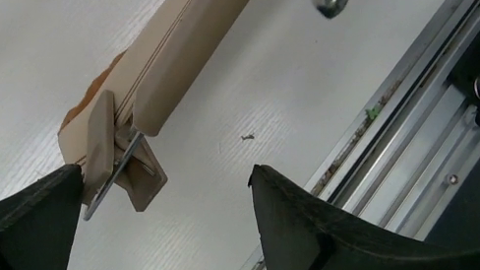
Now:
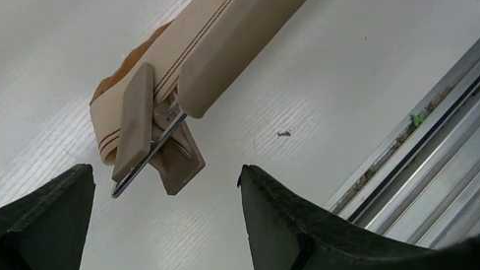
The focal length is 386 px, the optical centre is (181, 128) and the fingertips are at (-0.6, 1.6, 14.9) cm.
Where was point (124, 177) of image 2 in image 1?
[93, 199]
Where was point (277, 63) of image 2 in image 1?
[236, 71]
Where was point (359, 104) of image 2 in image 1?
[317, 103]
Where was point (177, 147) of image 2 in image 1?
[140, 165]
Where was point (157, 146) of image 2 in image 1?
[119, 166]
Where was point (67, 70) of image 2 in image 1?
[33, 92]
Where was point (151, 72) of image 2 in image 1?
[111, 98]
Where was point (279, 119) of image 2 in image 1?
[242, 124]
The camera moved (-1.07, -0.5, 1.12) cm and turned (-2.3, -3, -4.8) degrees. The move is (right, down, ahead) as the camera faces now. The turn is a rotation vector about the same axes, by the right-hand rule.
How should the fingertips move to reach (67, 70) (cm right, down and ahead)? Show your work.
Match in image 1: (33, 92)
Lens distortion: small
With the camera's turn undone = (33, 92) rotated by (2.3, 3, 4.8) degrees = (59, 66)
Disparity in x = 59 - 67 = -8 px, too small to triangulate
Depth by eye: about 31.6 cm
Right of the camera = (x - centre x) * depth / focal length = (67 - 181) * 31.6 / 386 = -9.3 cm
Down from the camera = (y - centre y) * depth / focal length = (70 - 128) * 31.6 / 386 = -4.7 cm
Offset = (right, down, depth) - fingertips = (-9.3, -4.7, 31.6) - (-0.6, 1.6, 14.9) = (-8.7, -6.3, 16.7) cm
Between the fingers? no
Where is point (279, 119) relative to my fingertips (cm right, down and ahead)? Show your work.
Match in image 1: (242, 124)
Lens distortion: small
With the camera's turn undone = (242, 124) rotated by (2.3, 3, 4.8) degrees = (264, 114)
Disparity in x = 264 - 279 = -15 px
Pixels from centre = 264 - 181 = 83 px
Depth = (focal length * move right - pixels from centre * move ahead) / disparity = (386 * (-1.07) - 83 * 1.12) / (-15) = (-413.02 - 92.96) / (-15) = -505.98 / (-15) = 33.7 cm
Right of the camera = (x - centre x) * depth / focal length = (279 - 181) * 33.7 / 386 = 8.6 cm
Down from the camera = (y - centre y) * depth / focal length = (119 - 128) * 33.7 / 386 = -0.8 cm
Offset = (right, down, depth) - fingertips = (8.6, -0.8, 33.7) - (-0.6, 1.6, 14.9) = (9.2, -2.4, 18.8) cm
Between the fingers? no
